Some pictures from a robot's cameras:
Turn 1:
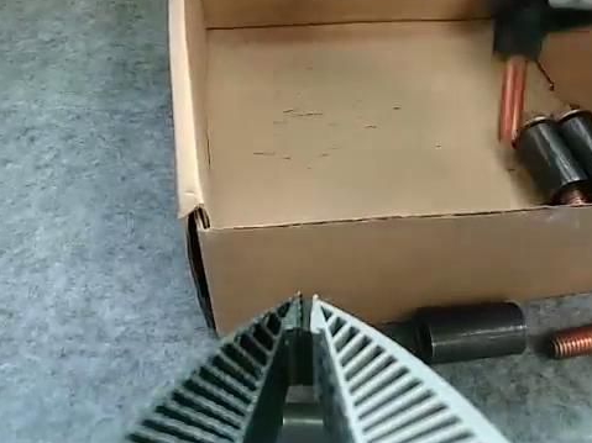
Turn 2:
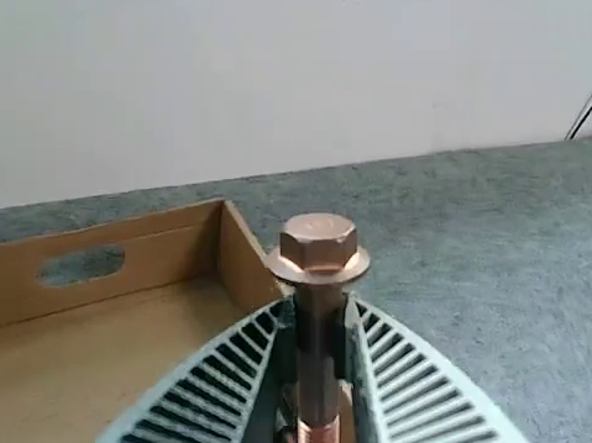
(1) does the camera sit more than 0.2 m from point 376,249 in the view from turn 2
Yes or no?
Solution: yes
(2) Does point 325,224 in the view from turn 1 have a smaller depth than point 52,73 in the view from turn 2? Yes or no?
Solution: yes
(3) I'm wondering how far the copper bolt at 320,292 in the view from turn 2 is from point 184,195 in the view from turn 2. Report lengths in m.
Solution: ~0.386 m
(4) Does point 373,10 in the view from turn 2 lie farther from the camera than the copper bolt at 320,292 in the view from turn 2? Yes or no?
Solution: yes
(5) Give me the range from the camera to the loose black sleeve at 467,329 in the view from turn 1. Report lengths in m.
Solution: ~0.178 m
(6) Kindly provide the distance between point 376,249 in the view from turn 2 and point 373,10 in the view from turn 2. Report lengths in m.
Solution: ~0.193 m
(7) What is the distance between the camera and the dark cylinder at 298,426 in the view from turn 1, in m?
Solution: ~0.162 m
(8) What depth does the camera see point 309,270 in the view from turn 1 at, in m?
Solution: ~0.162 m
